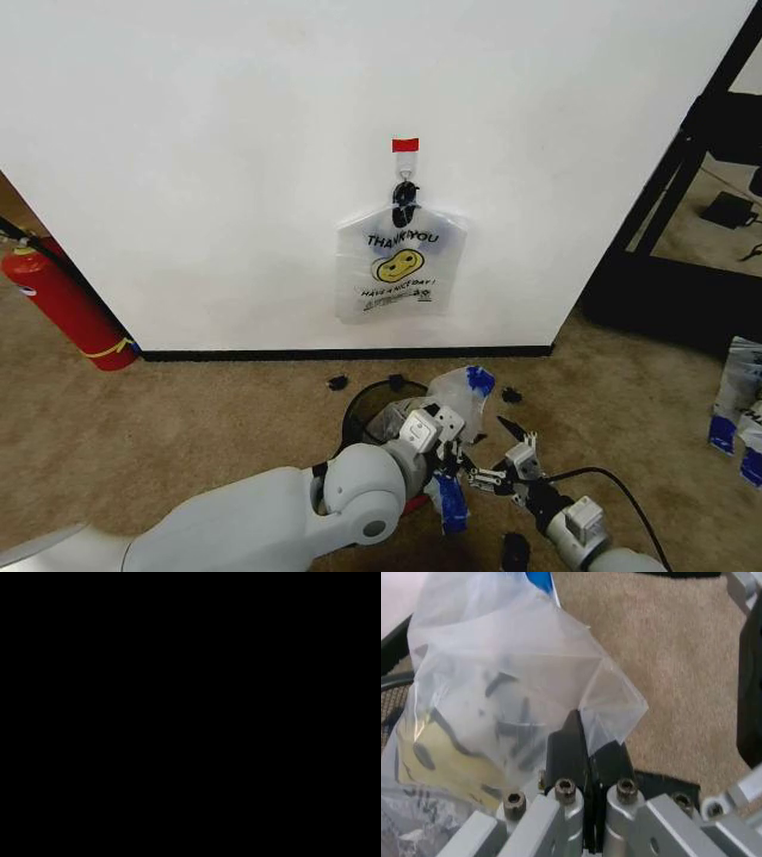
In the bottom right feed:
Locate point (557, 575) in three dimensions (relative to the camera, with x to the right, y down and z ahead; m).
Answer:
(-0.033, -0.245, 0.593)

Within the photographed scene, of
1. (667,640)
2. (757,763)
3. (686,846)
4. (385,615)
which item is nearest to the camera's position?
(686,846)

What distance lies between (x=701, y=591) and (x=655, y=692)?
25.8 cm

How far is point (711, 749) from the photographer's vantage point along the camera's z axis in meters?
0.477

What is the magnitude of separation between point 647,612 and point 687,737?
0.766ft

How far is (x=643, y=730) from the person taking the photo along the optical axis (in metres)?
0.477

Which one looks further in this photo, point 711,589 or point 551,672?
point 711,589

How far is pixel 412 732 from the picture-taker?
0.156 meters

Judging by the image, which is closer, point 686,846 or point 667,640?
point 686,846

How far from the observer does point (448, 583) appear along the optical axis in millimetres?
178

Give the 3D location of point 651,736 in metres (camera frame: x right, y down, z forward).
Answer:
(0.149, 0.032, 0.474)

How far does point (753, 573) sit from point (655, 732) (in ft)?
1.155

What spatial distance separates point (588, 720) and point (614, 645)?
1.427 ft

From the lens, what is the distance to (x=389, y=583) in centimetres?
40.0

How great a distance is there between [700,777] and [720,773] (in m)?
0.040

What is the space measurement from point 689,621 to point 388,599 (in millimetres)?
599

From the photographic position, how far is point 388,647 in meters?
0.443

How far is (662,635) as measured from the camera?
561 mm

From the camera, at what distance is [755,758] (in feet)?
0.398

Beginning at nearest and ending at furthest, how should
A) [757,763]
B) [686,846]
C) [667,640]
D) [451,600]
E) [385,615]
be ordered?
[686,846]
[757,763]
[451,600]
[385,615]
[667,640]

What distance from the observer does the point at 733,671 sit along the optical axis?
1.771 feet

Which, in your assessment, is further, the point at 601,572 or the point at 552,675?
the point at 601,572

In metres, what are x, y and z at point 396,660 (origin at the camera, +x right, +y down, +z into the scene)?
(-0.336, -0.078, 0.465)
